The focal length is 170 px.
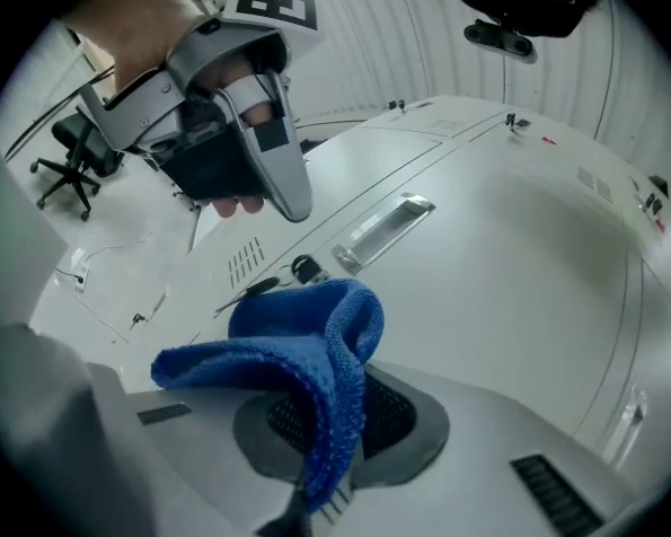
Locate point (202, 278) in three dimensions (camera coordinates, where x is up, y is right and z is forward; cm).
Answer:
(-1.5, -22.9, 25.5)

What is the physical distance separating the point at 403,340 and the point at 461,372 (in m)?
0.043

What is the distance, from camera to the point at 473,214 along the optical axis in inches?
5.02

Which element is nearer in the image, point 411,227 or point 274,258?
point 411,227

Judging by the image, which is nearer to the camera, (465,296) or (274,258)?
(465,296)

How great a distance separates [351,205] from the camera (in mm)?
195

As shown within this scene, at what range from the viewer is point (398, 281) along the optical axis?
4.95 inches

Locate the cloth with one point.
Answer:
(306, 358)

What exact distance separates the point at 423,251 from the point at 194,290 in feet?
1.116

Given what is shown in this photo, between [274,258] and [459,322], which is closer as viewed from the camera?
[459,322]

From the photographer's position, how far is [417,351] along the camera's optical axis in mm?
96

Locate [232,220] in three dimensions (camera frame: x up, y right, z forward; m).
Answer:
(0.101, -0.216, 0.325)

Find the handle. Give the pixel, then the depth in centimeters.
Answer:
(381, 231), 15.7 centimeters

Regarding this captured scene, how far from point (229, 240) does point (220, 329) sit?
0.553 feet

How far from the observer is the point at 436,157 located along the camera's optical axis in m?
0.192

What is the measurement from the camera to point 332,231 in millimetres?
183

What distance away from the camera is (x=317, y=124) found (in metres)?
2.643

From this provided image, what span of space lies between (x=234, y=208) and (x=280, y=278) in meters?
0.080

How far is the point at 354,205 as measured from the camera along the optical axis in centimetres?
19.3
